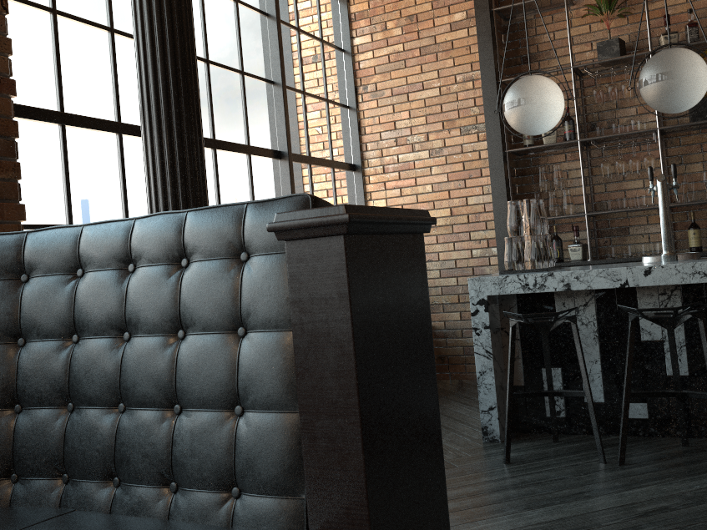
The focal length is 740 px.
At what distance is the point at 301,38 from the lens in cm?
584

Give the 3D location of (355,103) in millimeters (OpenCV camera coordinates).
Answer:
(14, -1415, 6464)

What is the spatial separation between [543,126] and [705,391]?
1.62m

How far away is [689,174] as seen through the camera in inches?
225

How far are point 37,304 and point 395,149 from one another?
4678mm

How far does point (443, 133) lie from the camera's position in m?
6.15

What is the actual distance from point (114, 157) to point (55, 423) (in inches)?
91.2

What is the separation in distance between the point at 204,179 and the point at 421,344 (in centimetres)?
105

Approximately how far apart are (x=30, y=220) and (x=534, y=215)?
2.66 meters

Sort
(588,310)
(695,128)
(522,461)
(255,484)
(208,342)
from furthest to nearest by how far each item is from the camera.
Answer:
(695,128) → (588,310) → (522,461) → (208,342) → (255,484)

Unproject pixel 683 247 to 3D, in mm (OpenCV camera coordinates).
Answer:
(2534, -136, 5745)

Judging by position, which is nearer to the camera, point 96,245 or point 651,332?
point 96,245

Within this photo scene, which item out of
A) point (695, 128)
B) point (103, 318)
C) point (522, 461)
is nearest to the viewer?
point (103, 318)

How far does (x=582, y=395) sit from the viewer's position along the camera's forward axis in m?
3.69

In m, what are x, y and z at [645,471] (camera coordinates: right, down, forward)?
(1.30, 0.92, 3.36)

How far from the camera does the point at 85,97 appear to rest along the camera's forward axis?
3.76m

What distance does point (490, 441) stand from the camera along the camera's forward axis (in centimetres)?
407

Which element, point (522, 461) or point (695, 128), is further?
point (695, 128)

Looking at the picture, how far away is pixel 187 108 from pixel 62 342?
879 millimetres

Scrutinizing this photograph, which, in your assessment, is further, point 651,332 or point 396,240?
point 651,332

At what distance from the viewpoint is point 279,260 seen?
165 cm

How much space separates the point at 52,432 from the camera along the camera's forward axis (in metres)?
1.87

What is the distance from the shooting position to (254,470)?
1592 mm
